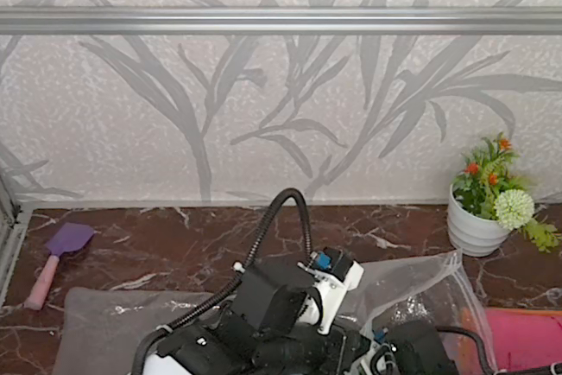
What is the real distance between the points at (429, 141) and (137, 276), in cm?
58.6
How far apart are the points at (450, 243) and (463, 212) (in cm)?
10.8
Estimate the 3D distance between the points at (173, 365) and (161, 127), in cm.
67.6
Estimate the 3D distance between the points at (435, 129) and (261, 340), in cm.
69.8
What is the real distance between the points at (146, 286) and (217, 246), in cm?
14.9
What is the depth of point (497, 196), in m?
1.04
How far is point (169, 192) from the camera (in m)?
1.26
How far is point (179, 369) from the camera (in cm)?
55.8
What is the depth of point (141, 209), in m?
1.24
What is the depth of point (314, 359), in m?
0.68
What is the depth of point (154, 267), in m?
1.15
